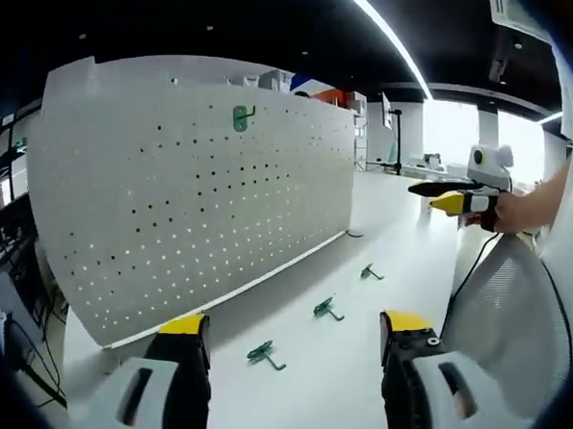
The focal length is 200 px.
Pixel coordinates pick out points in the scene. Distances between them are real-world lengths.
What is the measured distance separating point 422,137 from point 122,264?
19.532ft

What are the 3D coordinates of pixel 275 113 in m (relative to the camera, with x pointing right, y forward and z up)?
(-0.020, 0.339, 0.185)

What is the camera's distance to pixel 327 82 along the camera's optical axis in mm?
3761

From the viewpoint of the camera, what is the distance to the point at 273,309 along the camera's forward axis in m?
0.330

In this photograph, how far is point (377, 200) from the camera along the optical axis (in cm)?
96.0

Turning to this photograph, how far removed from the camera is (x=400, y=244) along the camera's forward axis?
51.9 cm

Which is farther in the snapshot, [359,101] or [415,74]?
[359,101]

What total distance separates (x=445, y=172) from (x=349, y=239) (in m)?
3.315

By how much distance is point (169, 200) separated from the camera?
0.251m

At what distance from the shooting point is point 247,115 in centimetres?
29.5

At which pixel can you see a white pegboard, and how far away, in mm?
(194, 199), 276 mm

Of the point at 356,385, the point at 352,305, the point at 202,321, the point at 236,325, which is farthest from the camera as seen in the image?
the point at 352,305

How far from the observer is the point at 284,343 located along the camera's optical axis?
25.7cm

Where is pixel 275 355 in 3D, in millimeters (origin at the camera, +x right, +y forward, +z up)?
(-16, 237, -198)

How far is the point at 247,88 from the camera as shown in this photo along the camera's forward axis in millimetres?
286

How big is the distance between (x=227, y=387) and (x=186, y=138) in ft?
1.109

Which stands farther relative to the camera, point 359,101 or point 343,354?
point 359,101

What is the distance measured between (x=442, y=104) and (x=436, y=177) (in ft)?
9.602

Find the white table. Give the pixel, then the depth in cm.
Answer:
[319, 390], 17.9 cm
